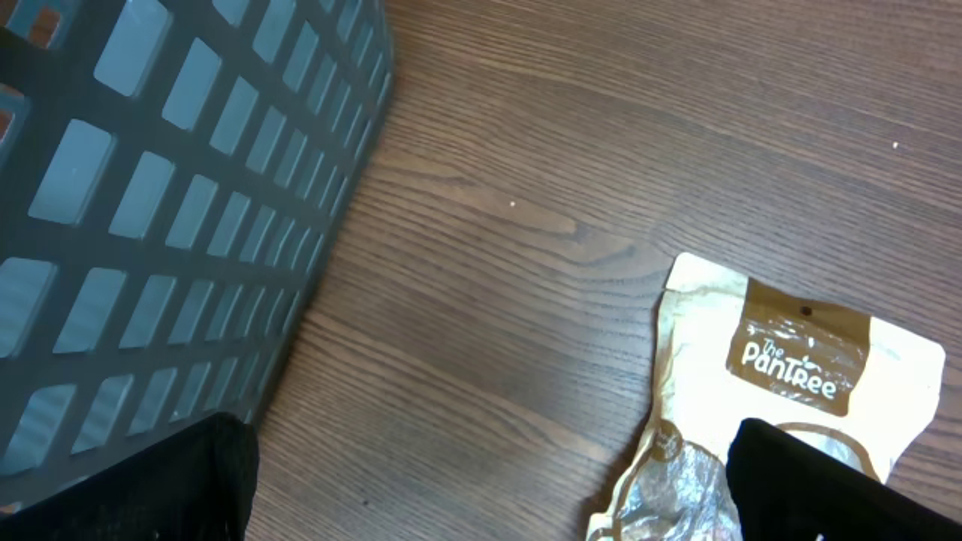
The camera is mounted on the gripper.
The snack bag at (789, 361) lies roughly two hundred forty-nine millimetres from the fingertips.
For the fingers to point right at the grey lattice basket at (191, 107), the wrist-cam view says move up.
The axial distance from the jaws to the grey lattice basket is eighty-eight millimetres.
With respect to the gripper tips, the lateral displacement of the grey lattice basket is ninety-one millimetres to the left.
